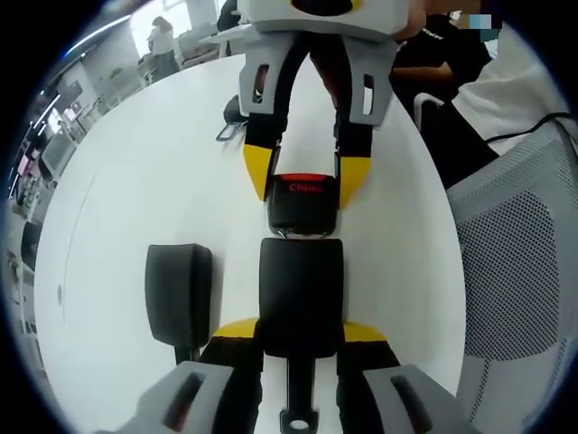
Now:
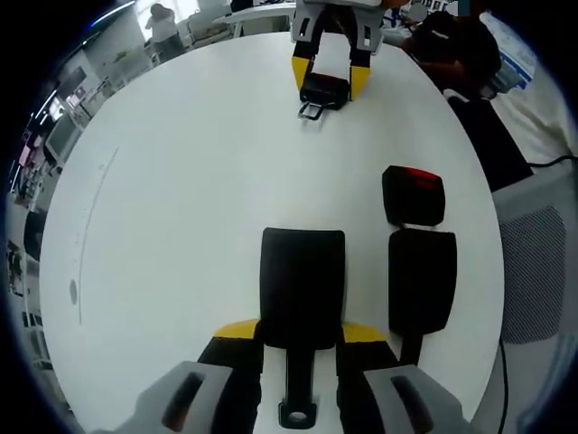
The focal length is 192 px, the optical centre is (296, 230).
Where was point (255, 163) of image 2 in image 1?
[172, 186]
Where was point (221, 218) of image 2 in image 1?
[144, 233]
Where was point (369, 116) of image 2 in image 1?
hidden
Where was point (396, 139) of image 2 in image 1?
[308, 146]
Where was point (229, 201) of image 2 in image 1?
[151, 219]
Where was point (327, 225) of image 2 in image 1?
[212, 238]
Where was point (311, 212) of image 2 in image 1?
[201, 226]
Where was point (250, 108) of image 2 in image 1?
[183, 136]
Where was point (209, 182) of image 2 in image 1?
[142, 204]
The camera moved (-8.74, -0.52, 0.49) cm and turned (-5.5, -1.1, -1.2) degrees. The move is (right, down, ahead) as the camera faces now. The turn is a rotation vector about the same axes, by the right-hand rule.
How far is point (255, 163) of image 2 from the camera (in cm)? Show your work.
In image 1: (172, 186)
Lens distortion: too large to triangulate
Depth by eye ≈ 15.5 cm
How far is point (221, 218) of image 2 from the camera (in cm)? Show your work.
In image 1: (144, 233)
Lens distortion: too large to triangulate
Depth by eye ≈ 14.2 cm
